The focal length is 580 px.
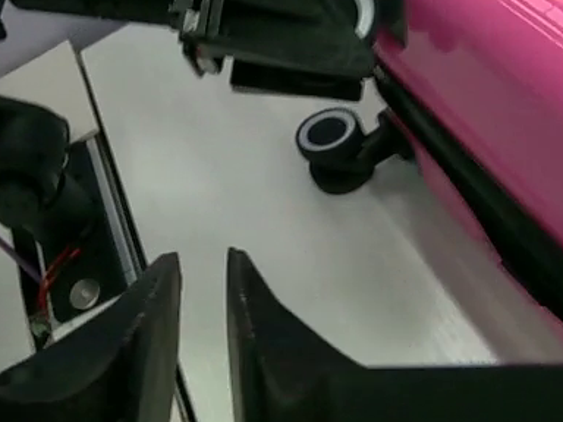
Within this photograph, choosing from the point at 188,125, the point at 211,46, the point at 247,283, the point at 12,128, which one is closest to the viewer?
the point at 247,283

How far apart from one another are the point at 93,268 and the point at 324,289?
0.676 ft

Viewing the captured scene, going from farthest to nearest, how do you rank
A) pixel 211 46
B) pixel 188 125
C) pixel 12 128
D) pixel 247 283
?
1. pixel 188 125
2. pixel 12 128
3. pixel 211 46
4. pixel 247 283

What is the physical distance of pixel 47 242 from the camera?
0.496 m

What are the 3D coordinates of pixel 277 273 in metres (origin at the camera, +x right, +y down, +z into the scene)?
(-0.004, 0.049, 0.454)

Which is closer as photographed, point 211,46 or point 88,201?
point 211,46

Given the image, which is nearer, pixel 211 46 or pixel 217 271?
pixel 211 46

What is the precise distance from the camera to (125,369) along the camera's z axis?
0.240 ft

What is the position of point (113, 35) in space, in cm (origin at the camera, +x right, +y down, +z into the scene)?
(-20.5, -21.4, 67.2)

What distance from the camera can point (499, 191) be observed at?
0.297 meters

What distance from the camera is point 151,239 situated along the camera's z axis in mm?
497

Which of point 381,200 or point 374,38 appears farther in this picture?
point 381,200

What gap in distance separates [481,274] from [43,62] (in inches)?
21.46

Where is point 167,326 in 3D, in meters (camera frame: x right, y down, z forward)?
(-0.021, 0.022, 0.106)

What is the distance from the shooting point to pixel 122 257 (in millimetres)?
493

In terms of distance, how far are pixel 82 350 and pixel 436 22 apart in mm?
243

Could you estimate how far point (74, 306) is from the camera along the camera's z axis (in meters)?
0.477

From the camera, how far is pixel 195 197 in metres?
0.513

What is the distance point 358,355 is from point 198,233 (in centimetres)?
17.0

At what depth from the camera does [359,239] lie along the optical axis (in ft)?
1.493

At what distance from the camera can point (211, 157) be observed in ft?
1.751

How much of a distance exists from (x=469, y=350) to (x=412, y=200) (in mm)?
126

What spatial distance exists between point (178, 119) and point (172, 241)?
144 mm
